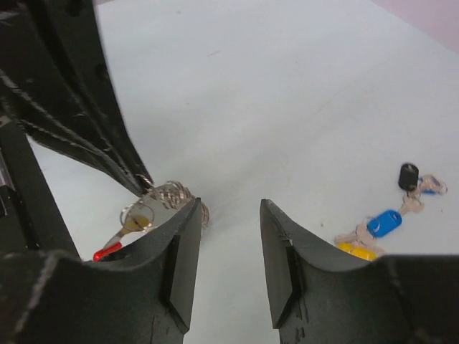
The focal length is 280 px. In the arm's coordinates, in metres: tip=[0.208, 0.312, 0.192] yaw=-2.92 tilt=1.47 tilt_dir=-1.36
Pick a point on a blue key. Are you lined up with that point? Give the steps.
Blue key: at (386, 221)
Spot straight below the gripper: (228, 280)
Gap right in the picture: about 0.188 m
Gap up in the picture: about 0.066 m
Picture right, in the arm's axes = (cos(yaw), sin(yaw)) = (cos(-2.92), sin(-2.92)) = (-0.976, -0.220)
Picture up, in the arm's axes = (-sin(yaw), cos(yaw)) = (0.220, -0.976)
Move = gap right * picture right + gap up * picture up = 0.188 * (-0.976, -0.220) + 0.066 * (0.220, -0.976) = (-0.169, -0.106) m
New position = tip + move = (0.208, 0.312) + (-0.169, -0.106) = (0.039, 0.206) m
Distance to move = sqrt((-0.169)^2 + (-0.106)^2) = 0.199 m
Lined up (within 0.02 m)? 0.199 >= 0.02, so no
